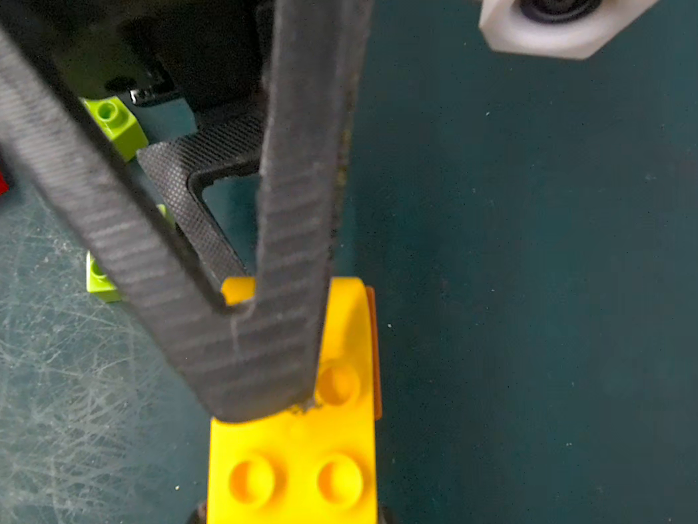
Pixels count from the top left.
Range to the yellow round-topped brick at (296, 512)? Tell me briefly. Maybe 0.08 m.
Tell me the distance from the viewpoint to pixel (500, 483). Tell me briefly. 0.20 m from the camera.
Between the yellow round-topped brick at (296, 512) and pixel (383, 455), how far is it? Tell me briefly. I'd say 0.11 m.
